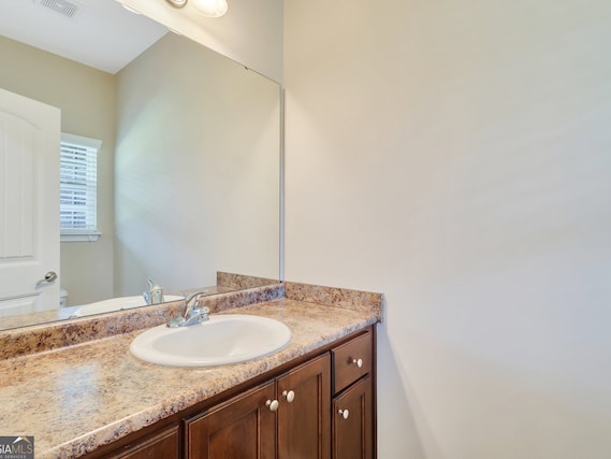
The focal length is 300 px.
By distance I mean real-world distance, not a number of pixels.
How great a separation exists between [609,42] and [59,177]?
171 centimetres

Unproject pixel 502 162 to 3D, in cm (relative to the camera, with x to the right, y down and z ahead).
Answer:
(67, -23, 102)

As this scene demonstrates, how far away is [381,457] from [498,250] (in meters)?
0.99

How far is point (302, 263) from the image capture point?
1.54 meters

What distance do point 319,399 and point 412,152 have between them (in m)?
0.98

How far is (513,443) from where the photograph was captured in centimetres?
100

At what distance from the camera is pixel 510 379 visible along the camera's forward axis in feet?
3.31

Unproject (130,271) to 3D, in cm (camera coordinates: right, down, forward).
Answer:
(-66, 16, 115)

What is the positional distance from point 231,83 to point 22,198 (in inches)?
38.8

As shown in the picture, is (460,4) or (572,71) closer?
(572,71)

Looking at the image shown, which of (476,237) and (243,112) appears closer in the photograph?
(476,237)

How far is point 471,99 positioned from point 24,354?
1.61 metres

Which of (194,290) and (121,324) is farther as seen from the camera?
(194,290)

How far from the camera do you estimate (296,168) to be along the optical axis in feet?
5.14

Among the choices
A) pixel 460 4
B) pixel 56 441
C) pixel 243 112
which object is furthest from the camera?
pixel 243 112

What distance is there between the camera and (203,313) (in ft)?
3.78

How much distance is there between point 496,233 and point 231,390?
96cm

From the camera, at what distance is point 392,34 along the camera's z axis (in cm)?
126

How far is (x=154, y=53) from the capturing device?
1.19 metres

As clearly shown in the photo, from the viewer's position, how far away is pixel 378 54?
1293 millimetres

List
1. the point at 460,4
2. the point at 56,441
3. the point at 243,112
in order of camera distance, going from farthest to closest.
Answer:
the point at 243,112 > the point at 460,4 > the point at 56,441

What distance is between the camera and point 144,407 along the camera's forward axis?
1.95 ft

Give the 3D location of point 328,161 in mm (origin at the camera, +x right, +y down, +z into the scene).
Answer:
(109, -324, 1448)
